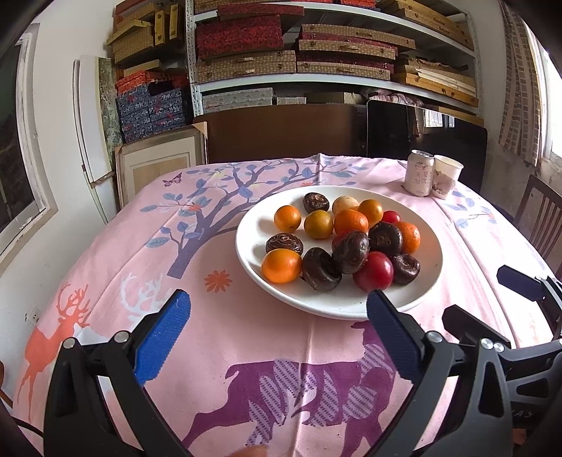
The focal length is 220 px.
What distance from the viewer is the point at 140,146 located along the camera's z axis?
3.353 feet

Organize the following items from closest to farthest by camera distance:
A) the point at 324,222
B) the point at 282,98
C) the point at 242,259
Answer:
the point at 242,259, the point at 324,222, the point at 282,98

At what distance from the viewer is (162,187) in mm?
486

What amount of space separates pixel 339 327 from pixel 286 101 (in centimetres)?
115.7

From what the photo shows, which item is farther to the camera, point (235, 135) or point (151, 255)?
point (235, 135)

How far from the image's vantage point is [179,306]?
0.098 metres

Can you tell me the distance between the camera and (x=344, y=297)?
19.7 centimetres

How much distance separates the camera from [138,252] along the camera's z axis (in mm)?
276

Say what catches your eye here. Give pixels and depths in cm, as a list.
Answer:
- shallow round white ceramic plate (427, 281): 17.9 cm

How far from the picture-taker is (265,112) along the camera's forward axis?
3.320 ft

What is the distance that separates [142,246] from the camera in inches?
11.41

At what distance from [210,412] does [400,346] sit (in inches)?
5.74

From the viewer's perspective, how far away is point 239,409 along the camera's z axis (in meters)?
0.122

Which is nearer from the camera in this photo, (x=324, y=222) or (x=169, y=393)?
(x=169, y=393)

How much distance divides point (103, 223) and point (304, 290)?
1.406 m

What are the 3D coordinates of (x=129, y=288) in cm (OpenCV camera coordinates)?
(-18.7, 7.1, 21.8)

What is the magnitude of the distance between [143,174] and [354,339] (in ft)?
4.368

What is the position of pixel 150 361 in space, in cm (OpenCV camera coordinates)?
(-5.0, 5.1, 6.3)
